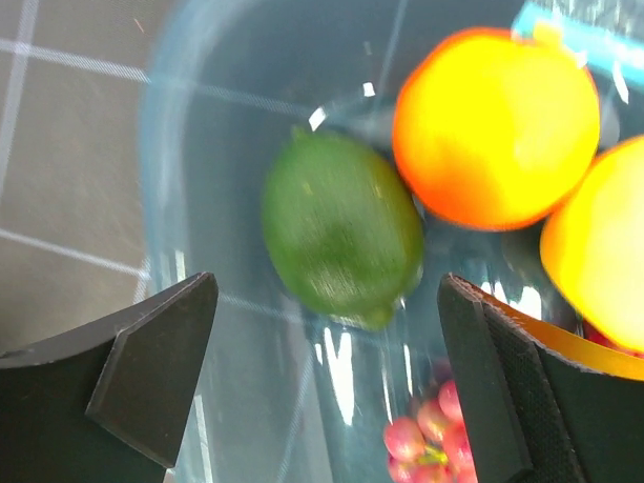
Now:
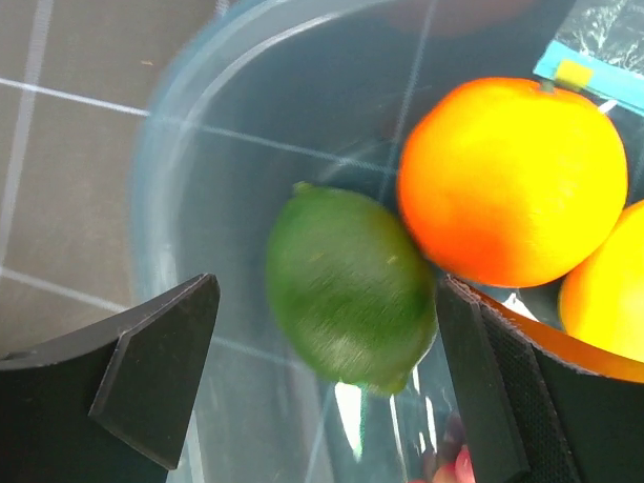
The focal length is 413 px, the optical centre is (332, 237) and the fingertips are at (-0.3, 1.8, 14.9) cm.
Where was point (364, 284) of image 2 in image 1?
[356, 229]
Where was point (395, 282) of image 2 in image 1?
[386, 226]
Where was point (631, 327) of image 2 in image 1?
[607, 267]
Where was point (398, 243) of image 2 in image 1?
[390, 189]
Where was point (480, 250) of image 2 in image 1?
[468, 194]
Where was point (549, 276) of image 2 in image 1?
[532, 217]
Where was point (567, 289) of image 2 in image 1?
[548, 231]
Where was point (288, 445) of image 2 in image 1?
[282, 399]
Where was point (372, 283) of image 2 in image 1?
[364, 228]
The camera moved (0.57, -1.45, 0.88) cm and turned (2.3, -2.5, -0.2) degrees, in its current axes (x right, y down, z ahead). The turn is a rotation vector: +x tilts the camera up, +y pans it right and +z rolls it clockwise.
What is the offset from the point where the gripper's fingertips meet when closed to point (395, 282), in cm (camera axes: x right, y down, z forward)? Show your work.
Match in image 1: (386, 226)
Lens distortion: small
Corrected for the turn = (386, 226) rotated by (-2.3, 2.5, 0.2) degrees = (404, 243)
Parallax in y = 243 − 282 = -39 px
Pixels from centre = 243 − 237 = 6 px
Depth = (focal length × move down − pixels from centre × move ahead) / parallax = (413 × (-1.45) − 6 × 0.88) / (-39) = (-598.85 − 5.28) / (-39) = -604.13 / (-39) = 15.5 cm
Right of the camera = (x − centre x) × depth / focal length = (395 − 332) × 15.5 / 413 = 2.4 cm
Down from the camera = (y − centre y) × depth / focal length = (282 − 237) × 15.5 / 413 = 1.7 cm
From the fingertips = (right, down, depth) − fingertips = (2.4, 1.7, 15.5) − (-0.3, 1.8, 14.9) = (2.7, -0.1, 0.6) cm
Would the fingertips close on that exact spot? maybe
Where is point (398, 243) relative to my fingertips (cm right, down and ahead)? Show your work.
Match in image 1: (390, 189)
Lens distortion: small
Corrected for the turn = (390, 189) rotated by (-2.3, 2.5, 0.2) degrees = (408, 206)
Parallax in y = 206 − 243 = -37 px
Pixels from centre = 206 − 237 = -31 px
Depth = (focal length × move down − pixels from centre × move ahead) / parallax = (413 × (-1.45) − (-31) × 0.88) / (-37) = (-598.85 − (-27.28)) / (-37) = -571.57 / (-37) = 15.4 cm
Right of the camera = (x − centre x) × depth / focal length = (398 − 332) × 15.4 / 413 = 2.5 cm
Down from the camera = (y − centre y) × depth / focal length = (243 − 237) × 15.4 / 413 = 0.2 cm
From the fingertips = (right, down, depth) − fingertips = (2.5, 0.2, 15.4) − (-0.3, 1.8, 14.9) = (2.8, -1.6, 0.5) cm
Would the fingertips close on that exact spot? no
